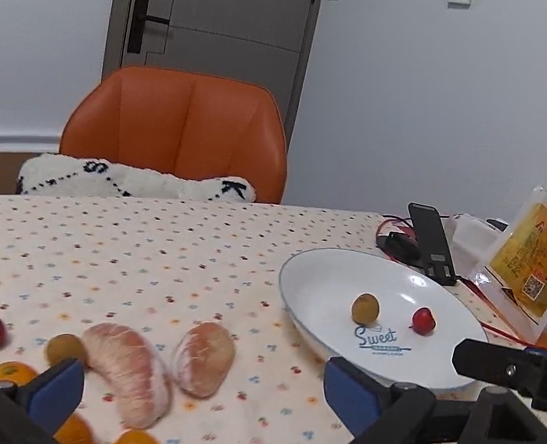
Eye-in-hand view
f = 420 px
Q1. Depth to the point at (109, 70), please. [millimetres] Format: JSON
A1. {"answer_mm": 1508}

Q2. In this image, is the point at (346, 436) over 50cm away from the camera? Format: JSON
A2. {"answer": false}

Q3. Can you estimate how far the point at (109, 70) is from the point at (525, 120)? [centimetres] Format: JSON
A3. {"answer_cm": 145.7}

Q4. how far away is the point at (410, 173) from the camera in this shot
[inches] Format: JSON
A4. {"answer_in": 51.2}

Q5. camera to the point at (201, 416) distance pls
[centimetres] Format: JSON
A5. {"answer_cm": 24.1}

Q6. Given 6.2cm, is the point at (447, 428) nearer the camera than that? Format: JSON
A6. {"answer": false}

